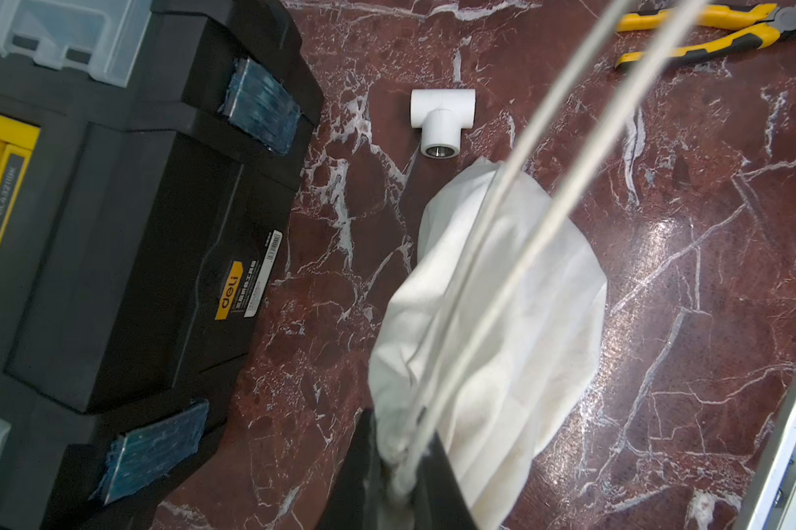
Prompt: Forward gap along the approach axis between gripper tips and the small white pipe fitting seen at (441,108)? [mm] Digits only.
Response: 269

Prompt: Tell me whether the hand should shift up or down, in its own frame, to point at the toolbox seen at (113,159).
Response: up

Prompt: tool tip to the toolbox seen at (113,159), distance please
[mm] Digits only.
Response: 215

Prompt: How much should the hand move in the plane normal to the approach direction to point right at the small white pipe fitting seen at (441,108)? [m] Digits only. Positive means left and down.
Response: -0.046, -0.045

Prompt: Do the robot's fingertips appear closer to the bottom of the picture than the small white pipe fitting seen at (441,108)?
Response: yes

